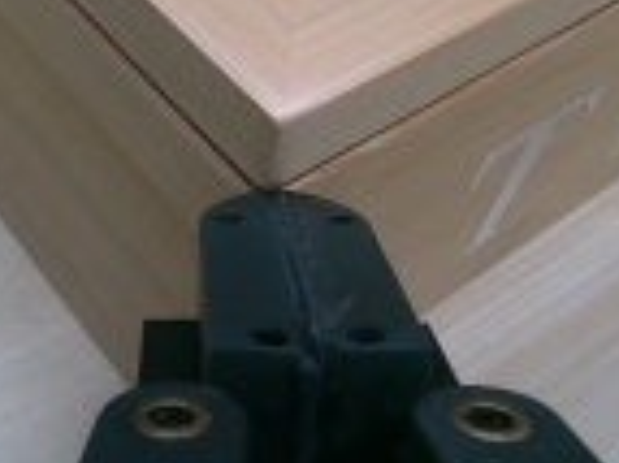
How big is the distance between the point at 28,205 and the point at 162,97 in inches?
3.15

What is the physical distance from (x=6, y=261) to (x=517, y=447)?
13.3 centimetres

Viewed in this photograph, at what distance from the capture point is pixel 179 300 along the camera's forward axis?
0.129m

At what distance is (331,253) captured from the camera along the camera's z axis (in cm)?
9.1

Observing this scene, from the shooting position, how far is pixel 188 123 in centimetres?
9.9

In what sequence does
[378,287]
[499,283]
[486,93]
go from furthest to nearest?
[499,283], [486,93], [378,287]

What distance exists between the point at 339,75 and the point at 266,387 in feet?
0.104

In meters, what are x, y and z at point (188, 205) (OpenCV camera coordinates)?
(-0.014, -0.003, 0.109)

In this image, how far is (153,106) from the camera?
0.102m

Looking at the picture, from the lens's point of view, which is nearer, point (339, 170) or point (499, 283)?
point (339, 170)

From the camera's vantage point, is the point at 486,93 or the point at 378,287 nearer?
the point at 378,287

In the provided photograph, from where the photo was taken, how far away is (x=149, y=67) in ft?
0.322

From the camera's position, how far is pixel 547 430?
73 millimetres

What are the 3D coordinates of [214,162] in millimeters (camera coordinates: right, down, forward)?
(-10, -7, 98)

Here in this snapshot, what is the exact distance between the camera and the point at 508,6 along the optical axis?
0.336 ft

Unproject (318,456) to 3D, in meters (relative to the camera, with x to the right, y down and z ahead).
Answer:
(0.000, 0.019, 0.080)

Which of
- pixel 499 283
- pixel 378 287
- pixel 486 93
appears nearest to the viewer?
pixel 378 287

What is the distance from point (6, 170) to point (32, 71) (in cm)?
4.0

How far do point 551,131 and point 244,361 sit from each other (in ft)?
0.341

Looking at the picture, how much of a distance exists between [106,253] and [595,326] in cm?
10.4

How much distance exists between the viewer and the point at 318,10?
96 millimetres

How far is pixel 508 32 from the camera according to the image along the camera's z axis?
0.356 ft
